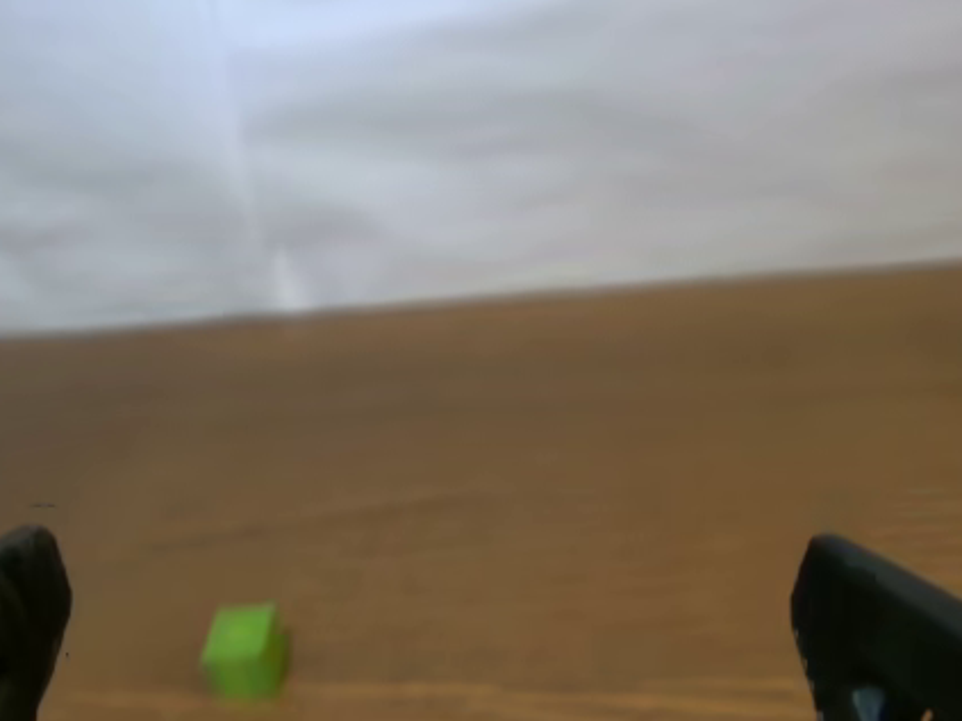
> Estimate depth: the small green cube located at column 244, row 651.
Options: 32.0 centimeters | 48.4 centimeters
32.0 centimeters
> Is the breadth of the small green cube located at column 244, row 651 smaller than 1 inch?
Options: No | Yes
No
